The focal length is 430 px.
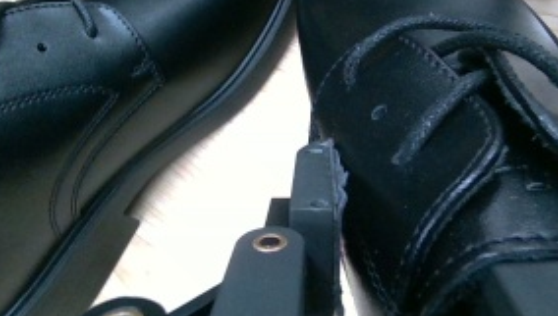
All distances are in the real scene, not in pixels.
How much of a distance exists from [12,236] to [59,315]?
0.06 metres

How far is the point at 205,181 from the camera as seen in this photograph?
232mm

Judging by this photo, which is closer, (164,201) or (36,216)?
(36,216)

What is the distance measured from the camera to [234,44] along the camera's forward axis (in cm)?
21.8

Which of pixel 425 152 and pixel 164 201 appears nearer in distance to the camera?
pixel 425 152

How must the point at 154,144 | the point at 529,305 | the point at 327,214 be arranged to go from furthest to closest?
the point at 154,144 > the point at 327,214 > the point at 529,305

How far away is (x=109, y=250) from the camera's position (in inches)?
8.89

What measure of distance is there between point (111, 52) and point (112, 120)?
2.8 cm

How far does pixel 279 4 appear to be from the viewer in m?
0.23

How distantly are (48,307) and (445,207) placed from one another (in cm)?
20.4

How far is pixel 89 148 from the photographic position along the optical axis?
7.36 inches

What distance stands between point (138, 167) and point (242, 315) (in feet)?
0.57

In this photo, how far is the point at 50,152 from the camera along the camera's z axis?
175mm

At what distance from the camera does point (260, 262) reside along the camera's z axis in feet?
0.22

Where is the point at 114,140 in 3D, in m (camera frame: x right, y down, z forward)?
(-0.070, -0.008, 0.194)

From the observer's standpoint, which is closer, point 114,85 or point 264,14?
point 114,85

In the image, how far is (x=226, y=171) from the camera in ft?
0.75

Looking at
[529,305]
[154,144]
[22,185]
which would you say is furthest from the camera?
[154,144]

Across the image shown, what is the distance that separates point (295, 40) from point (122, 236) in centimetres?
14.1

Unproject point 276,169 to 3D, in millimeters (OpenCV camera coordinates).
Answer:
(-1, 6, 218)

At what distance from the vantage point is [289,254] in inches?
2.75

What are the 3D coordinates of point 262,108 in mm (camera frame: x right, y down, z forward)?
(-8, -27, 235)

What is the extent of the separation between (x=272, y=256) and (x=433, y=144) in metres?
0.04
